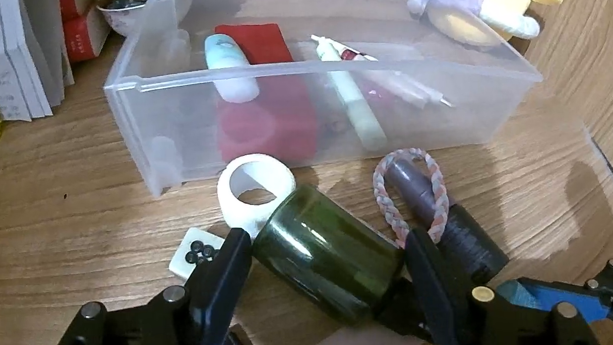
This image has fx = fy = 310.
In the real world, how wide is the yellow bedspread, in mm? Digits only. not in this picture
